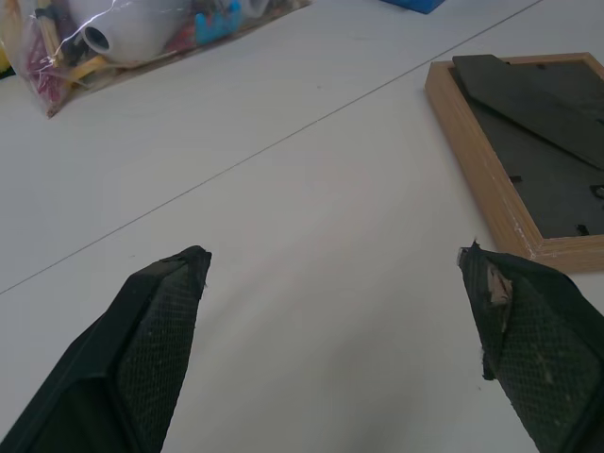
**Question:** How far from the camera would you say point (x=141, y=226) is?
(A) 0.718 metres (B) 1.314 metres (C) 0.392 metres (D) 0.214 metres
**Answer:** (D) 0.214 metres

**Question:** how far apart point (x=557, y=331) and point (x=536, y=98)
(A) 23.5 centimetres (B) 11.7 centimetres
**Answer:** (A) 23.5 centimetres

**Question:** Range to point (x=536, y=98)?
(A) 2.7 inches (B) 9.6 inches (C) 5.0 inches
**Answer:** (B) 9.6 inches

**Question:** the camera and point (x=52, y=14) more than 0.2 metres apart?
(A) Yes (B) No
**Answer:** (A) Yes

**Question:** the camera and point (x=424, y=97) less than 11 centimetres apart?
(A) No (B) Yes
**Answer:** (A) No

